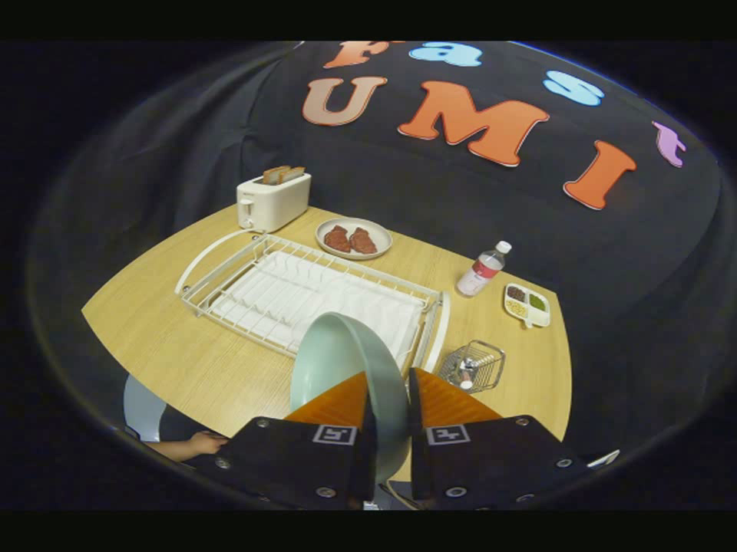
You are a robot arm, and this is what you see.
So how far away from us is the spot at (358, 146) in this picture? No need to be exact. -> roughly 0.65 meters
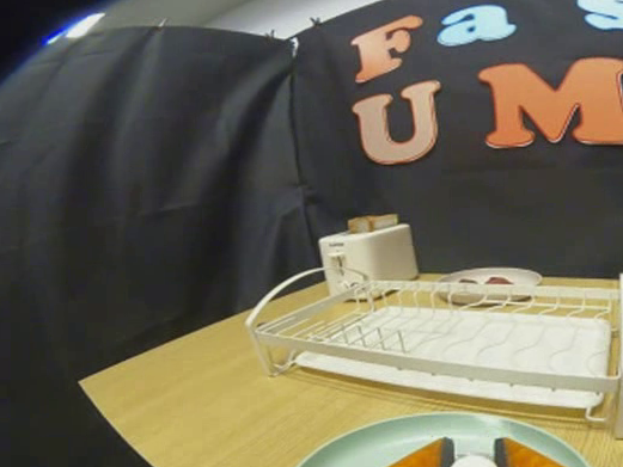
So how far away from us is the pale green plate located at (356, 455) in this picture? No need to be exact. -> roughly 0.27 meters
